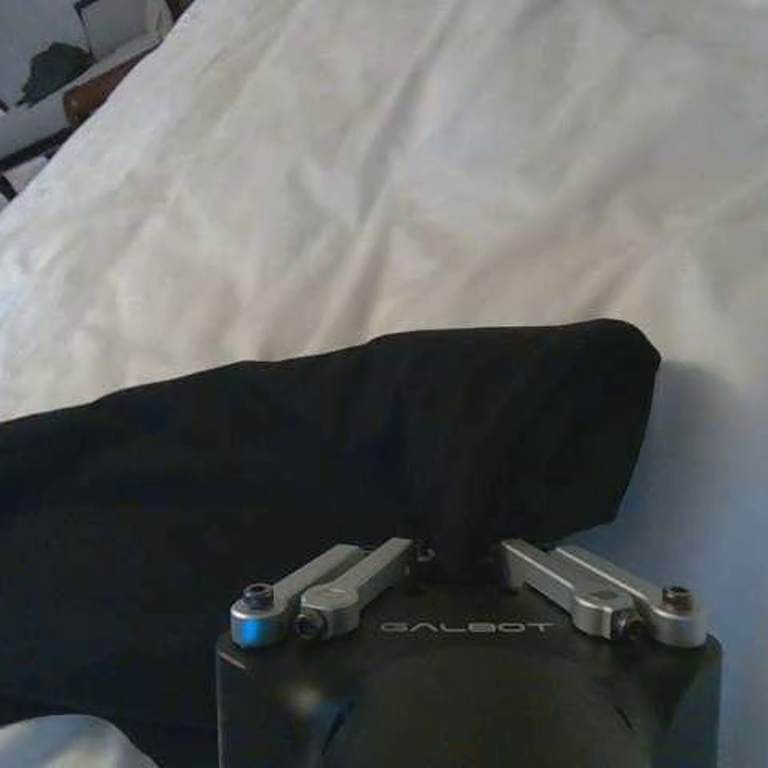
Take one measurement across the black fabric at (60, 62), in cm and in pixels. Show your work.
Actual size ≈ 39.9 cm
Endpoints: (23, 87), (82, 48)
Size in the image = √((82 - 23)² + (87 - 48)²) = 71 px
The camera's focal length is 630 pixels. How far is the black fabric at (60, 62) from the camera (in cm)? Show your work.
Distance from the camera = focal length × actual size / size in the image = 630 × 39.9 / 71 = 354.0 cm
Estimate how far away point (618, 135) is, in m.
0.353
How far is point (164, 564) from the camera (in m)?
0.276
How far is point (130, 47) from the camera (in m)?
3.065
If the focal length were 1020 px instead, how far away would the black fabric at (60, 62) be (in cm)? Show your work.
Distance from the camera = focal length × actual size / size in the image = 1020 × 39.9 / 71 = 573.2 cm
